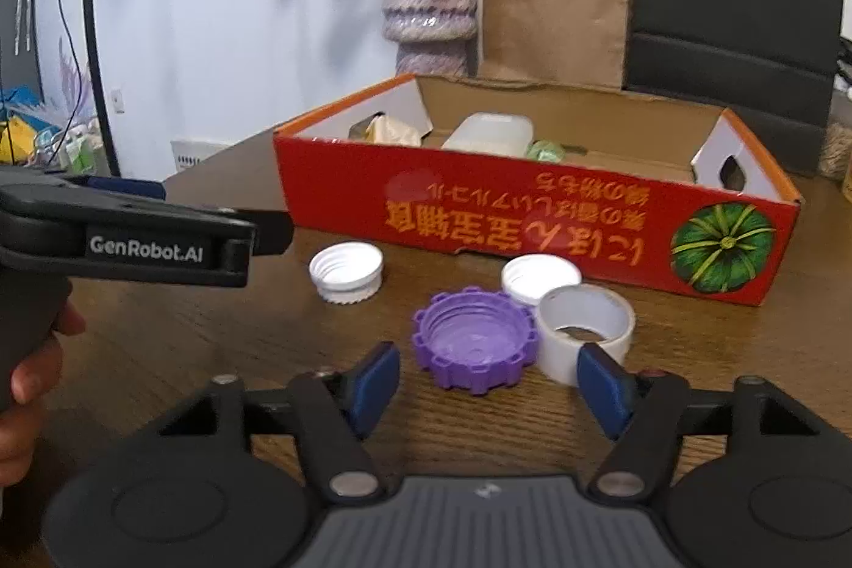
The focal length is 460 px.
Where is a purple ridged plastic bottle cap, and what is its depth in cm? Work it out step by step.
Pixel: (476, 338)
Edge pixels: (416, 355), (534, 325)
Apparent size = sqrt((534 - 416)^2 + (355 - 325)^2) = 122 px
True size ≈ 5.3 cm
Depth = focal length * true size / apparent size = 460 * 5.3 / 122 = 20.0 cm
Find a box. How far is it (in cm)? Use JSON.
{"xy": [665, 196], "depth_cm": 22.3}
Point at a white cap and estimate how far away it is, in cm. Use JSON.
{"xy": [347, 273], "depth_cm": 24.1}
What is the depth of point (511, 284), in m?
0.234
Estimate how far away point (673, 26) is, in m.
0.448
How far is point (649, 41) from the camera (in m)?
0.466
